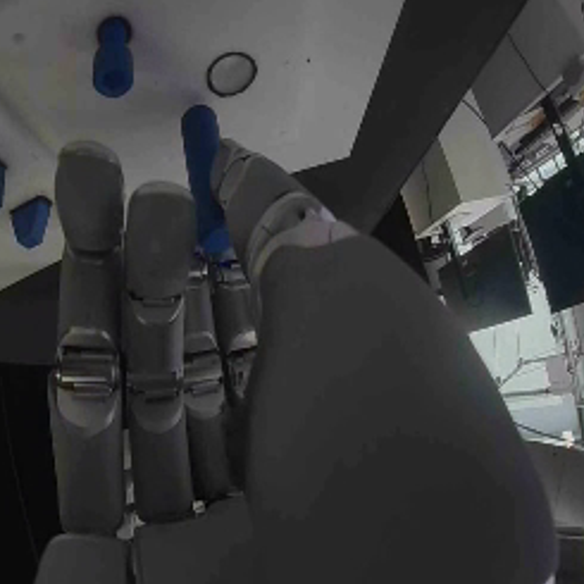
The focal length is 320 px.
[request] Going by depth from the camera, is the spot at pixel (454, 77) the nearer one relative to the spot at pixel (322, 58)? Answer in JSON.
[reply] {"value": false}
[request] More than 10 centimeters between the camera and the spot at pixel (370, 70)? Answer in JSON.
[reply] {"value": true}
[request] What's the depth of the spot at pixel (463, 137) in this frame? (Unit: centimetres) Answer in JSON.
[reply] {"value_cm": 135.4}
